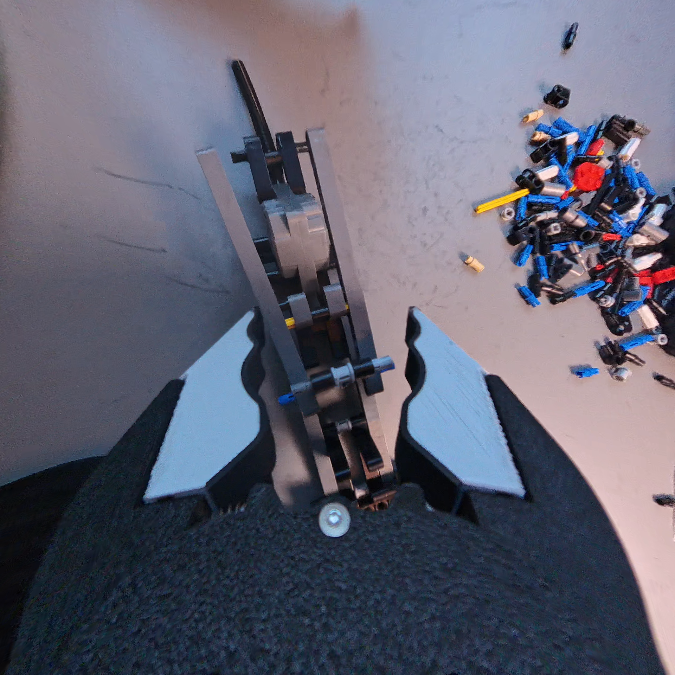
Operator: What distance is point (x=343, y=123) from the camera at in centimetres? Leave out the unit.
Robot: 17.7
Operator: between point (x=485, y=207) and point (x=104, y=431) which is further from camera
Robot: point (x=485, y=207)
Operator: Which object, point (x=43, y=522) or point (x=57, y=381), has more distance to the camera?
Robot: point (x=57, y=381)
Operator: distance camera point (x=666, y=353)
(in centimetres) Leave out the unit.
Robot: 20.3
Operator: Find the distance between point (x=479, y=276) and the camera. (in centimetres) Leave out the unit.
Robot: 18.6
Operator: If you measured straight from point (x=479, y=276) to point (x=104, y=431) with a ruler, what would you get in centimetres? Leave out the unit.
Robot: 23.7
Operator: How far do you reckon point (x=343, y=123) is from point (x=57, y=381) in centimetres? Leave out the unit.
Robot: 22.0
